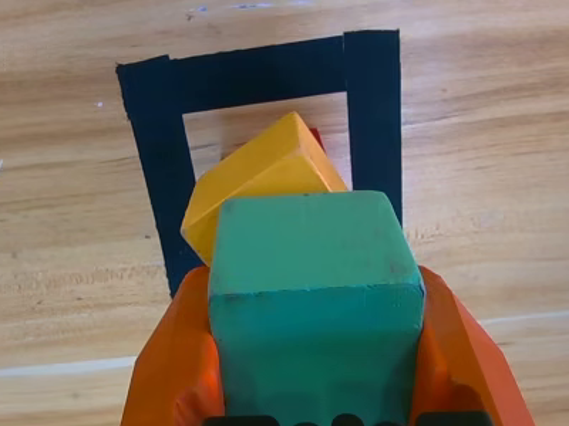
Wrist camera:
Question: Which is the more faraway one, the surface at (280, 242) or the surface at (37, 249)?
Answer: The surface at (37, 249).

Question: Which is the more faraway one, the surface at (323, 290) or the surface at (7, 193)?
Answer: The surface at (7, 193).

Question: i need the depth for the surface at (458, 48)
Answer: 20.7 cm.

Question: Please report the distance between the lens and the surface at (3, 165).
Answer: 22.0 cm.

Question: Depth to the surface at (130, 165), please.
Answer: 22.1 cm.

